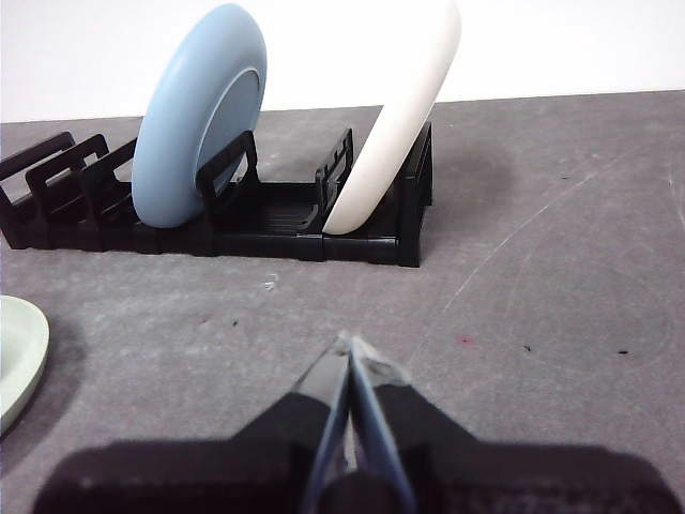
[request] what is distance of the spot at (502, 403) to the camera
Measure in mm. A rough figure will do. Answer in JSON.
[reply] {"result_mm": 262}
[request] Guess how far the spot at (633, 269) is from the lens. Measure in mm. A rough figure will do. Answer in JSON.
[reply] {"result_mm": 347}
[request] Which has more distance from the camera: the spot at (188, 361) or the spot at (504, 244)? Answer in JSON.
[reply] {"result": "spot at (504, 244)"}
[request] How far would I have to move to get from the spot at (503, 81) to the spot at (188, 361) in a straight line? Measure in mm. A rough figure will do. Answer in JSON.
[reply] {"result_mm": 607}
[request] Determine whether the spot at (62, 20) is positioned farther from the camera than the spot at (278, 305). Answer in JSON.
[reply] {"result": true}
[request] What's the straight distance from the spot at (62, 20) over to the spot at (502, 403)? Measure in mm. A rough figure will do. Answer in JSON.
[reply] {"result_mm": 889}
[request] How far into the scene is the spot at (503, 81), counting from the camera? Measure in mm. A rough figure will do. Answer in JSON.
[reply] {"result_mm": 710}
